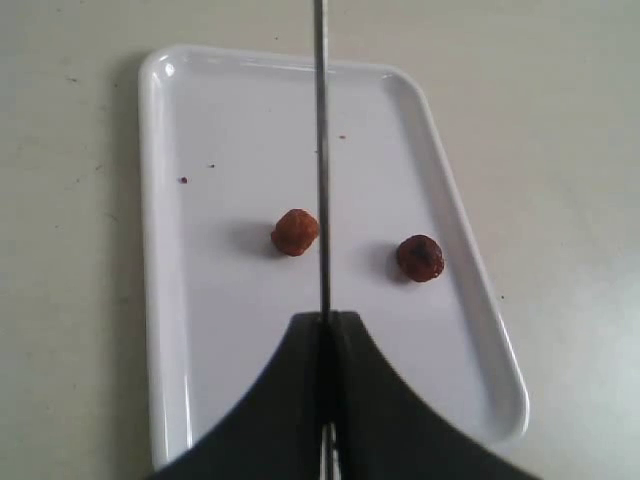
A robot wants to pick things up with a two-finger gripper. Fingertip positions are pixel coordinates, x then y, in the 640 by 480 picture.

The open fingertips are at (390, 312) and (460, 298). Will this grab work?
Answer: No

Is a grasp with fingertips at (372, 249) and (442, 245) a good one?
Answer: Yes

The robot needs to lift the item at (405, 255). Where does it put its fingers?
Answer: [[403, 312], [424, 222]]

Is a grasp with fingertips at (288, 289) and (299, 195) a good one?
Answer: Yes

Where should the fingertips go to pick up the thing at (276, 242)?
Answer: [[283, 285], [293, 196]]

